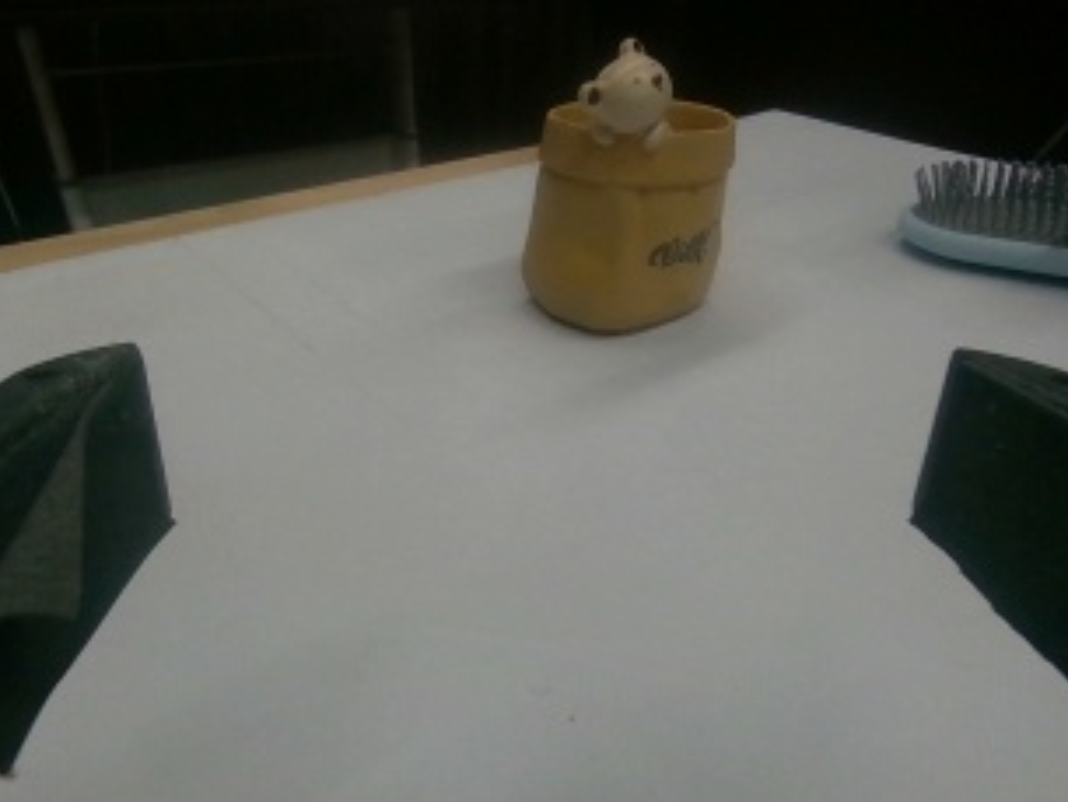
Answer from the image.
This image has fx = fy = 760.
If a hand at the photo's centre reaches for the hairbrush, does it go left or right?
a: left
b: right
b

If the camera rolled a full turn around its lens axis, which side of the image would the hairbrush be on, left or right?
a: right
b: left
a

